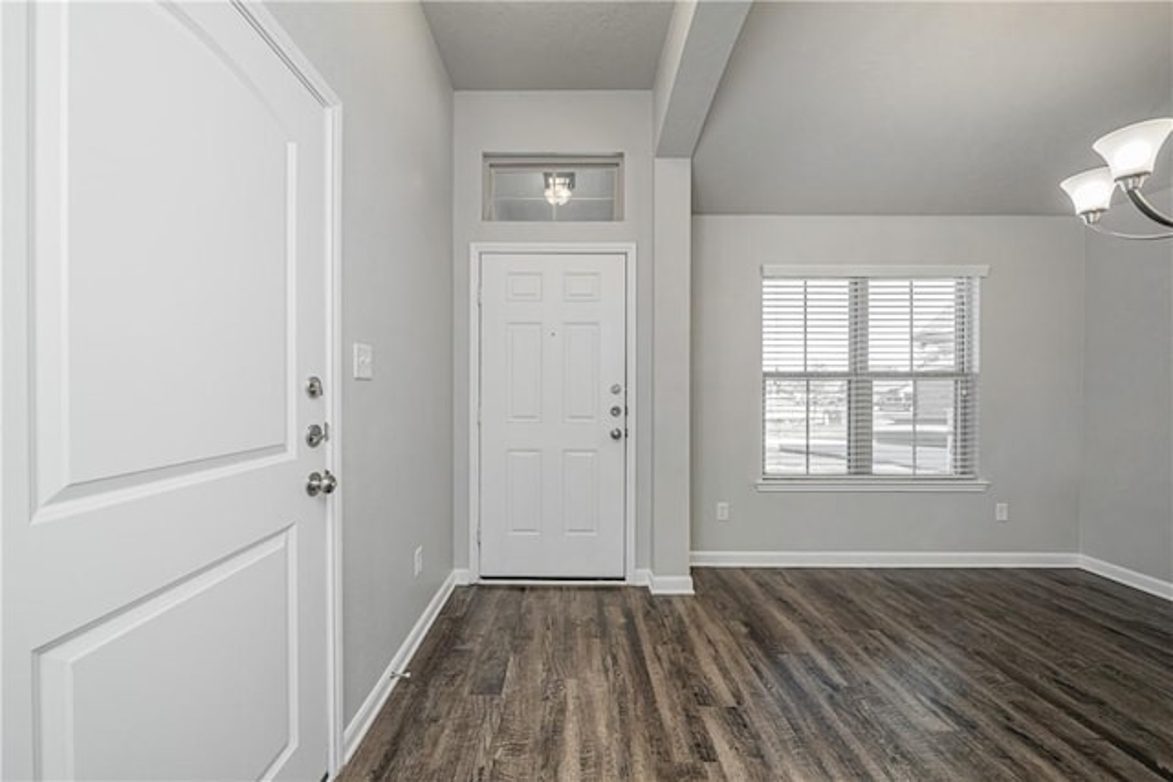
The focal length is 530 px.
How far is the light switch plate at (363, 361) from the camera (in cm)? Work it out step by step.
Edges: (362, 343), (362, 380)
True span: about 12.2 cm
Span in the image = 380 - 343 = 37 px
Depth = focal length * true span / span in the image = 530 * 12.2 / 37 = 174.8 cm
